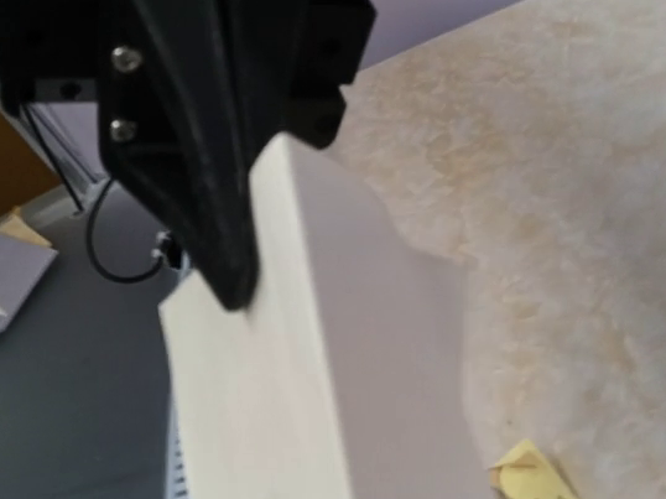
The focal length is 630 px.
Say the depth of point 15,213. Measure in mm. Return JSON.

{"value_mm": 797}

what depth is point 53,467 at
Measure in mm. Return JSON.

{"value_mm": 491}

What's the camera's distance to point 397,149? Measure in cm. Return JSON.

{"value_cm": 57.6}

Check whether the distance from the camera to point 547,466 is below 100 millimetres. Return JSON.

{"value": false}

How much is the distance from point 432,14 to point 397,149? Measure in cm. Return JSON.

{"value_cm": 22.7}

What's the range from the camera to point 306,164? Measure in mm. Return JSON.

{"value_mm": 108}

